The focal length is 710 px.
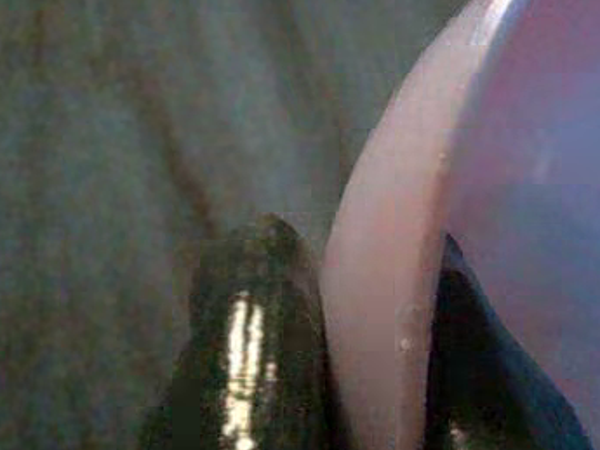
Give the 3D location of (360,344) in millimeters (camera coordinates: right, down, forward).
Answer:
(6, 12, 69)

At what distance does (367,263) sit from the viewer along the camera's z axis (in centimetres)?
7.1

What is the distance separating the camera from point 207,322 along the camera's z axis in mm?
69

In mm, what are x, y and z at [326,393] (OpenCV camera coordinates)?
(3, 18, 74)

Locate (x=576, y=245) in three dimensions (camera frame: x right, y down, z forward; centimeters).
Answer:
(5.3, 0.4, 13.5)

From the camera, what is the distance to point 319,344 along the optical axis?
0.071 m

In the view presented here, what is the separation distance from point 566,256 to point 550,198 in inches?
0.47

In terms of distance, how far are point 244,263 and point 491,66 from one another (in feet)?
0.104

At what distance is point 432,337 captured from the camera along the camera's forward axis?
6.6 cm

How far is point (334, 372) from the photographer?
7.3 centimetres

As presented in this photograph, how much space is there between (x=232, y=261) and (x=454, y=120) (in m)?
0.028

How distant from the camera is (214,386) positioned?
62 millimetres

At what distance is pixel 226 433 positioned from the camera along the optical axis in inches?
2.33

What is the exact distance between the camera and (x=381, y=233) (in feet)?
0.230

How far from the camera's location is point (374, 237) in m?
0.071

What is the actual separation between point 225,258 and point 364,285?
1.7cm

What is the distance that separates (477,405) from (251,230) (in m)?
0.033
